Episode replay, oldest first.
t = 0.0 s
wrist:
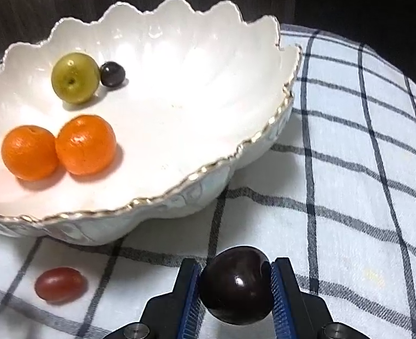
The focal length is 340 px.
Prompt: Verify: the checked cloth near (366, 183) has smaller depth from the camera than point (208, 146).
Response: yes

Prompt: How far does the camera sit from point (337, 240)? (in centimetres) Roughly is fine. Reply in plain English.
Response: Point (337, 240) appears at a camera distance of 19 cm.

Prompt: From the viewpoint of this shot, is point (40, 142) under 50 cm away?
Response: yes

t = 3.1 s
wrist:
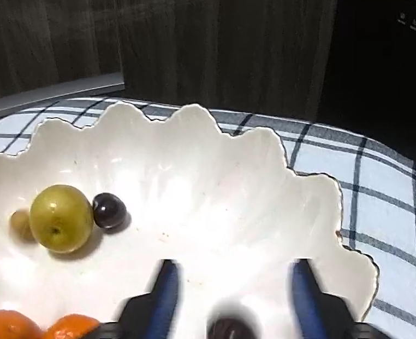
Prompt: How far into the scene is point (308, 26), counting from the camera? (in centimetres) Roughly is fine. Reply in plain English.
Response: From the viewpoint of this photo, point (308, 26) is 62 cm away.

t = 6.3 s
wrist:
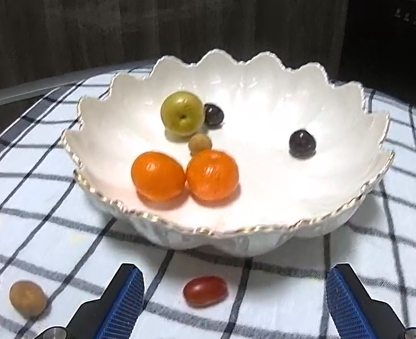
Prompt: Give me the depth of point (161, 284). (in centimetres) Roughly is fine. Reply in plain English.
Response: Point (161, 284) lies at roughly 23 cm from the camera.

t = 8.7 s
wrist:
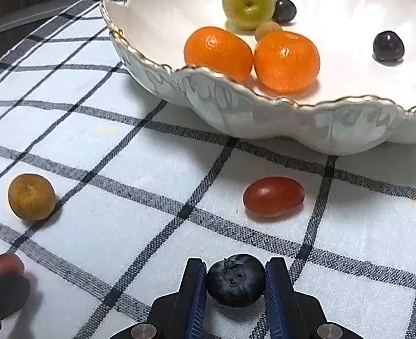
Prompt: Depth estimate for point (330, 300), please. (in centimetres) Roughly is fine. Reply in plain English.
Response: In this image, the depth of point (330, 300) is roughly 13 cm.

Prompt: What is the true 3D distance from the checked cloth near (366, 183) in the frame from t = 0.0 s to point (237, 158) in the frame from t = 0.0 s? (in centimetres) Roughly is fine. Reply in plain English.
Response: The distance from the checked cloth near (366, 183) in the frame from t = 0.0 s to point (237, 158) in the frame from t = 0.0 s is 11 cm.

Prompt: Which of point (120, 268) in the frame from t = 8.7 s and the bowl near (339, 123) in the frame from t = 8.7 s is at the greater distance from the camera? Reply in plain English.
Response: Between the bowl near (339, 123) in the frame from t = 8.7 s and point (120, 268) in the frame from t = 8.7 s, the one that lies farther from the camera is point (120, 268) in the frame from t = 8.7 s.

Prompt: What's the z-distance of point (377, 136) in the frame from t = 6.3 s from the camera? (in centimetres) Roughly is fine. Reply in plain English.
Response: The distance between the lens and point (377, 136) in the frame from t = 6.3 s is 26 cm.

